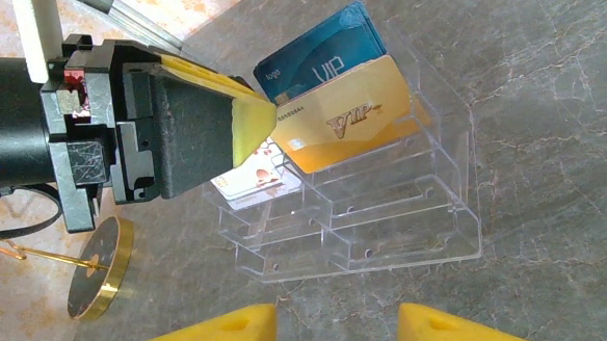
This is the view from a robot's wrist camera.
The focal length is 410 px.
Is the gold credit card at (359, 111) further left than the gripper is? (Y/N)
N

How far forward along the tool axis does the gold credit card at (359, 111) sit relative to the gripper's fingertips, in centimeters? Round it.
15 cm

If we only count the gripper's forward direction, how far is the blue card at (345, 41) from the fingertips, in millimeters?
165 mm

